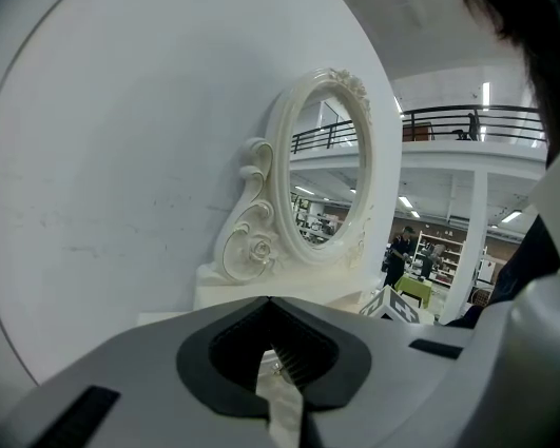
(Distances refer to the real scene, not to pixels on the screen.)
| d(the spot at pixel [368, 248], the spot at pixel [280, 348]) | 833 millimeters |
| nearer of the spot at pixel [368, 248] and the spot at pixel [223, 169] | the spot at pixel [223, 169] |
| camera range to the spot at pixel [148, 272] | 272 millimeters |
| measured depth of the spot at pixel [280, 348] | 85 millimeters |
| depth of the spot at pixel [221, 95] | 287 millimeters |
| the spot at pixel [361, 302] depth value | 567 millimeters |
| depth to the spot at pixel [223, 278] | 322 millimeters |
